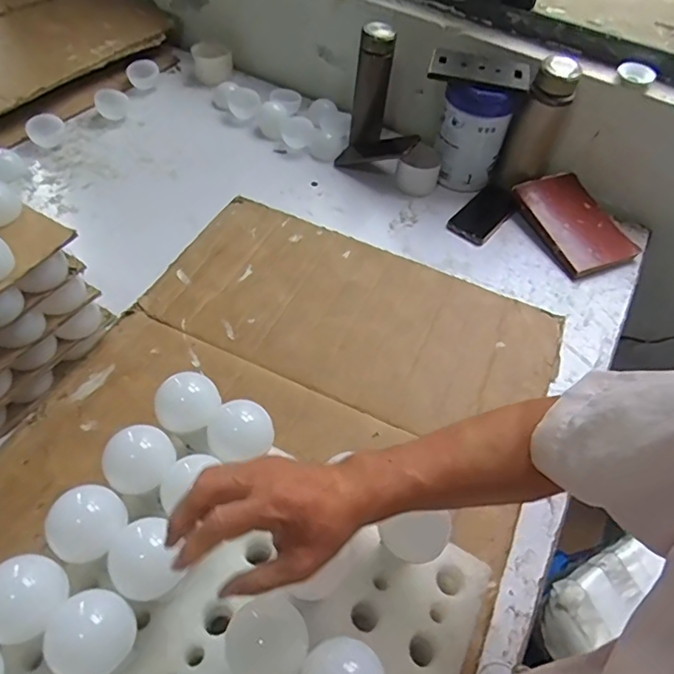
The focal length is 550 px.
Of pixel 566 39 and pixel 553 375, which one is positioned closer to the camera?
pixel 553 375

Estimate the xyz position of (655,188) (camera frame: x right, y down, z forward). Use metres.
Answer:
(0.574, -0.269, 0.992)

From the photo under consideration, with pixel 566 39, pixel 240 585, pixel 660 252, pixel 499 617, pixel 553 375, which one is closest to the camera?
pixel 240 585

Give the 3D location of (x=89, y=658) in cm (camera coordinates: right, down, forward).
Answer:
(-18.9, 24.6, 42.0)

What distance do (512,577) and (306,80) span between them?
1.063m

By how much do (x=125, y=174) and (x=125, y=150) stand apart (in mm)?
76

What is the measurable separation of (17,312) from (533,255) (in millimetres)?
794

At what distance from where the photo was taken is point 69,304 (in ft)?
2.290

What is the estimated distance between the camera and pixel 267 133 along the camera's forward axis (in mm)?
1100

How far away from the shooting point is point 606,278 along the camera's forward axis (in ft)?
3.065

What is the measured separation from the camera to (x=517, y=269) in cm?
94.7

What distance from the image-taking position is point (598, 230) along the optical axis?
0.982m

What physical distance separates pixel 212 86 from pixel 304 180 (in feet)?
1.126

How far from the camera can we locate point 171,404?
558mm

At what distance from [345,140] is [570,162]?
0.435 meters

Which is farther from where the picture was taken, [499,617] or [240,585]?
[499,617]

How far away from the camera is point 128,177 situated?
1006 millimetres

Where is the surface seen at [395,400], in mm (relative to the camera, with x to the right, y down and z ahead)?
(80, 88, 761)

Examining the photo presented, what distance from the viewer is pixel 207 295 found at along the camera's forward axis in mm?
850

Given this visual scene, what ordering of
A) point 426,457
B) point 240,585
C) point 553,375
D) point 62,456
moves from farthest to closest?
point 553,375 → point 62,456 → point 426,457 → point 240,585

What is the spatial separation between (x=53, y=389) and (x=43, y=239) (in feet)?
0.680

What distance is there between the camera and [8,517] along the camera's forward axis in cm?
62.7

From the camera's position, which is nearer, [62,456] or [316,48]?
[62,456]
